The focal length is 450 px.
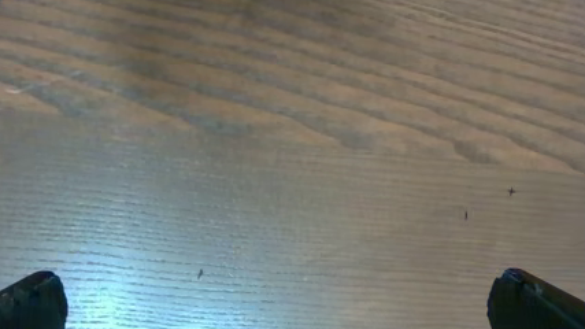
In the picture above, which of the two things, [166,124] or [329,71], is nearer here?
[166,124]

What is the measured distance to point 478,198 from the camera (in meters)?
0.305

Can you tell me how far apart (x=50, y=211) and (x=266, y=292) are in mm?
131

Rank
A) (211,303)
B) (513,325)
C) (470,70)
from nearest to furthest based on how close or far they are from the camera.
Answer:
(513,325)
(211,303)
(470,70)

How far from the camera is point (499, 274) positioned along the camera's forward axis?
313mm

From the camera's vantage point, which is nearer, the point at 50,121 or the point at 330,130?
the point at 50,121

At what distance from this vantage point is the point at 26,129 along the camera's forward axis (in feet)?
0.761

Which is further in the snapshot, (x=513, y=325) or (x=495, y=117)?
(x=495, y=117)

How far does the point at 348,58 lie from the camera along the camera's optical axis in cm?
27.4

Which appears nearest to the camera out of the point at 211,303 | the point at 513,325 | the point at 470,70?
the point at 513,325

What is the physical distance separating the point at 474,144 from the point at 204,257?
0.190 meters

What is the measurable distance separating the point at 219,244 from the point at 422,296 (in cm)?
13.8

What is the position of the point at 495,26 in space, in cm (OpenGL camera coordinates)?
(13.7, 9.4, -29.9)

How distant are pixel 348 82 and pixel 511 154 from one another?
12.8 cm

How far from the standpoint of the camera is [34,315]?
0.278ft

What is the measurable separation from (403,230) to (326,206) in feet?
0.181

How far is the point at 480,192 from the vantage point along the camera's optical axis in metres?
0.305

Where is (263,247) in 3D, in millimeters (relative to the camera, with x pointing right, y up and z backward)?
(-17, -49, -270)

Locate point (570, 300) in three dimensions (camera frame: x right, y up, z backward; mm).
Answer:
(47, -23, -78)

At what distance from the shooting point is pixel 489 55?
11.79 inches

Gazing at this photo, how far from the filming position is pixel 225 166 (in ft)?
0.854

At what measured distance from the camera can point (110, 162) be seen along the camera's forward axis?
0.801 ft

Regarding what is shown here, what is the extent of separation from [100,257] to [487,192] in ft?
0.812
